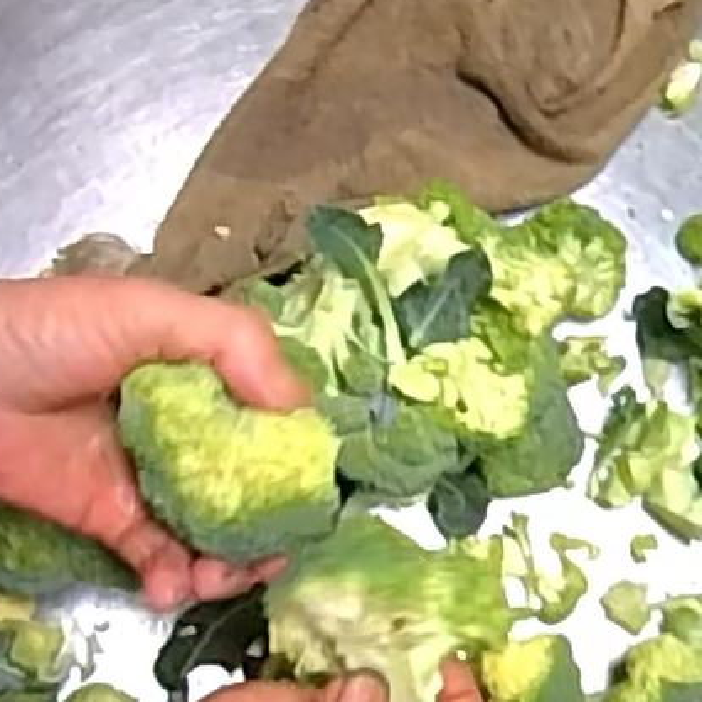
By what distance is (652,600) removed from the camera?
0.52 m

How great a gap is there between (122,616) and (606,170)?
0.953ft

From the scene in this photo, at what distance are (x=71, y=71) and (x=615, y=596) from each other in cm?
33.1

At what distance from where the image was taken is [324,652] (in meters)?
0.34

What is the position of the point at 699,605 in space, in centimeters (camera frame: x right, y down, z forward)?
(13.9, 10.0, 50.9)

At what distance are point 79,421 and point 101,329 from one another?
4.7 centimetres

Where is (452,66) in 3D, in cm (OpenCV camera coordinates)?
(4.7, -13.2, 56.4)

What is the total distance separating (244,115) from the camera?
21.03 inches

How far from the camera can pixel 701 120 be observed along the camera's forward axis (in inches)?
22.77

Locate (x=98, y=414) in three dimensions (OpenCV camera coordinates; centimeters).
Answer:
(-7.6, 1.9, 37.6)

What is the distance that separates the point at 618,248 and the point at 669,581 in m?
0.14

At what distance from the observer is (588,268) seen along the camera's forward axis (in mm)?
527

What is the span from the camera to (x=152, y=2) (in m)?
0.57

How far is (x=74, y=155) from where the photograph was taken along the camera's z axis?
55.5cm

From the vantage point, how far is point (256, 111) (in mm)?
542

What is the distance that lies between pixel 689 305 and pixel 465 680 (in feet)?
0.83

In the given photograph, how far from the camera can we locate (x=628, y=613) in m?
0.51

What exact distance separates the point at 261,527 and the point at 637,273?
0.29 m
